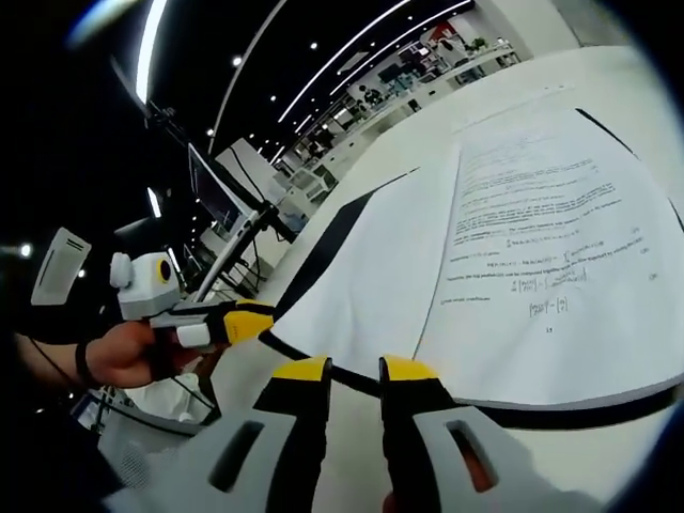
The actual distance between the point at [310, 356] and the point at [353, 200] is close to 35 cm.
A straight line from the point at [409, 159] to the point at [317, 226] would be 26 cm long.
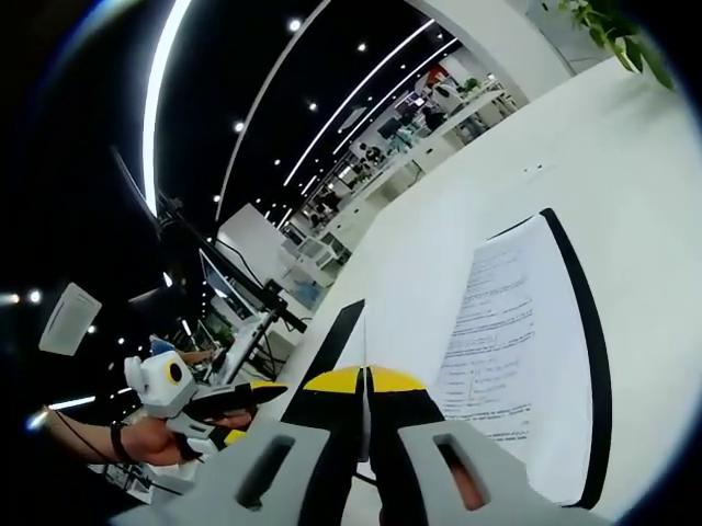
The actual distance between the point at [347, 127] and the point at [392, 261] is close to 612 cm.
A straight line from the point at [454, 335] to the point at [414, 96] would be 533 cm long.
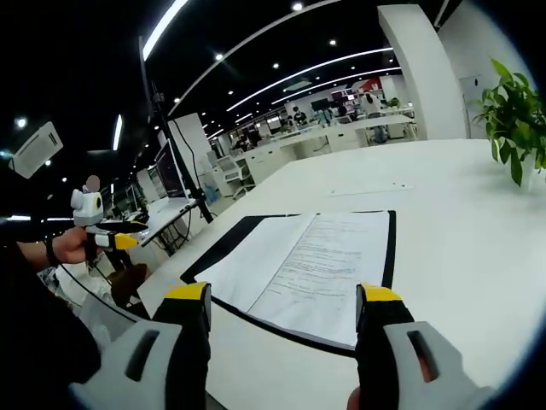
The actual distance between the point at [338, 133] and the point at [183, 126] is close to 403 cm.
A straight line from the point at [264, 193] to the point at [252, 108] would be 565 cm long.
